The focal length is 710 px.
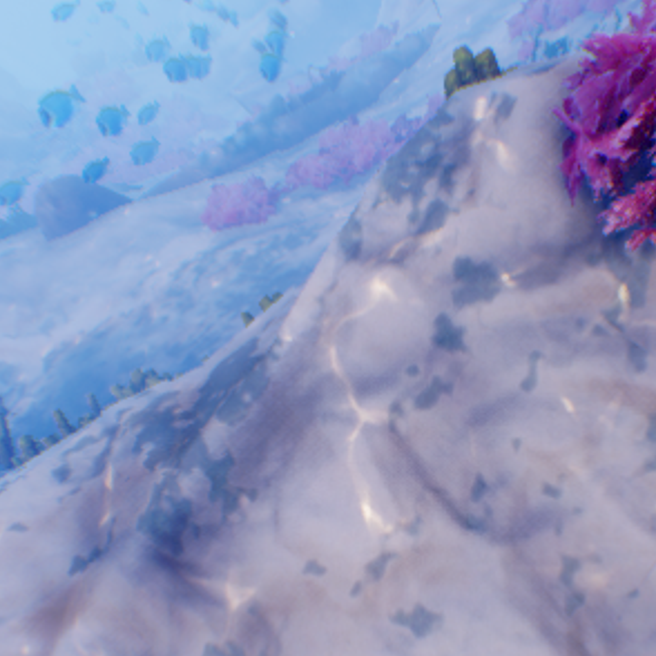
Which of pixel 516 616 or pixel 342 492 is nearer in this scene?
pixel 516 616

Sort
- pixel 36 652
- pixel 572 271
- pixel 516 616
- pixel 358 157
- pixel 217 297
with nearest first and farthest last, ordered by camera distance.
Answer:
pixel 516 616 → pixel 572 271 → pixel 36 652 → pixel 217 297 → pixel 358 157

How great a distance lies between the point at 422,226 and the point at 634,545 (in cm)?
198

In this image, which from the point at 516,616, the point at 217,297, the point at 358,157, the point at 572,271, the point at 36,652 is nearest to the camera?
the point at 516,616

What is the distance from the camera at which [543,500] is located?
3221mm

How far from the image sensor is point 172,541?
395 cm

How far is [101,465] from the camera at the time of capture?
4826 millimetres

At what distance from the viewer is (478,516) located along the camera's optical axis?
10.9ft

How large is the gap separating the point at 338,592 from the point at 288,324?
1525mm

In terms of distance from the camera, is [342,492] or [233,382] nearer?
[342,492]

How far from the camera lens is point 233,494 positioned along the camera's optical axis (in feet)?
12.8

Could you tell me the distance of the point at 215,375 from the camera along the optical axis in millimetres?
4917

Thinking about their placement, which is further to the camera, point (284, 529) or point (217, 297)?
point (217, 297)

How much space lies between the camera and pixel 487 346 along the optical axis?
11.7 feet

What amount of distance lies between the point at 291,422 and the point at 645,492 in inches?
74.0

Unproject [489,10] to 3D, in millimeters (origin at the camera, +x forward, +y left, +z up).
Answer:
(18015, -3896, 7214)

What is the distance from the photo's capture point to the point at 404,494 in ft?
11.5

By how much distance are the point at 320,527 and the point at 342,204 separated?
10.3 m

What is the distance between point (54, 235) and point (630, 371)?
14.5 meters

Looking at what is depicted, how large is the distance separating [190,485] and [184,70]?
42.8 feet

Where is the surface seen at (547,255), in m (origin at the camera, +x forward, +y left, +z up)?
(3.61, -1.11, 0.35)

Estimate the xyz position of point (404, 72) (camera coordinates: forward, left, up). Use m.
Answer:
(18.10, -1.93, 5.80)

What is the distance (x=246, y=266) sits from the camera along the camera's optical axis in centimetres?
1275
